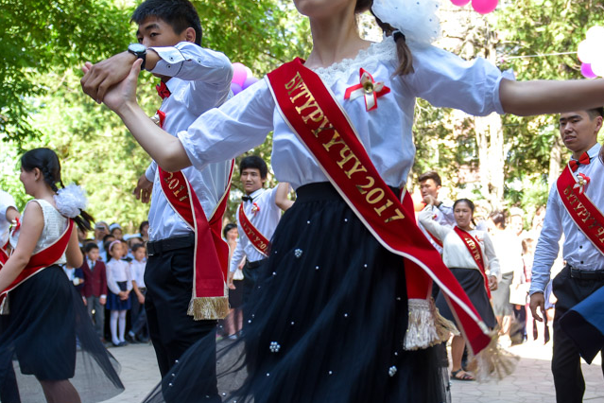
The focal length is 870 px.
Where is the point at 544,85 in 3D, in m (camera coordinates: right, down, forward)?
(0.57, -0.27, 2.03)

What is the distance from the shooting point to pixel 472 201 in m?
8.30

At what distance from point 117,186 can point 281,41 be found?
1205cm

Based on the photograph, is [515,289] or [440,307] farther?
[515,289]

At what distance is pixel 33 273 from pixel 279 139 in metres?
3.18

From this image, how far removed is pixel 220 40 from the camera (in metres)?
13.6

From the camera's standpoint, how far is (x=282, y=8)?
17609mm

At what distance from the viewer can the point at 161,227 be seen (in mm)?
3533

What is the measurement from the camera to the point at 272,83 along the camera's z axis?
2270mm

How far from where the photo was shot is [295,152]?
7.26 ft

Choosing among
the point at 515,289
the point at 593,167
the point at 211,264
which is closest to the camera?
the point at 211,264

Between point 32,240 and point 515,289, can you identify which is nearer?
point 32,240

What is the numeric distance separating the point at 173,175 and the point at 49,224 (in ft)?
6.12

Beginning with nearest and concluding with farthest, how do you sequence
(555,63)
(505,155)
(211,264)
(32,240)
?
(211,264) → (32,240) → (555,63) → (505,155)

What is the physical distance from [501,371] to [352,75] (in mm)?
849

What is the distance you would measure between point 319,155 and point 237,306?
5.12 metres

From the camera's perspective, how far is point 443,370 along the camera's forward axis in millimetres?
2184

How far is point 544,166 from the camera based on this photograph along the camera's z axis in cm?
2107

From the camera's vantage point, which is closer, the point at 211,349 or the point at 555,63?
the point at 211,349

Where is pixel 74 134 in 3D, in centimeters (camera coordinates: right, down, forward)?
(-631, -183, 2495)

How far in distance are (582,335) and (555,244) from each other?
0.85 meters

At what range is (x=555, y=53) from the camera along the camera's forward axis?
1551 centimetres

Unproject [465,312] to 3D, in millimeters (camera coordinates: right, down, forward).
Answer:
(408, 277, 2137)
